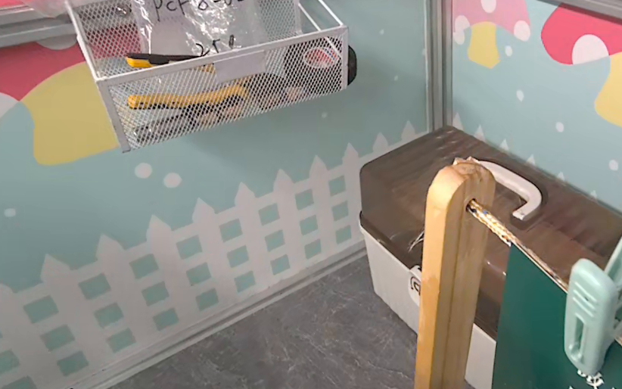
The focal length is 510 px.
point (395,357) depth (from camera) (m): 0.69
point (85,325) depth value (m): 0.80
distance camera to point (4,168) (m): 0.67
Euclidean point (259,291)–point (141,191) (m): 0.26
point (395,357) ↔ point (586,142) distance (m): 0.38
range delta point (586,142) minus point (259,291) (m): -0.28
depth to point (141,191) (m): 0.75
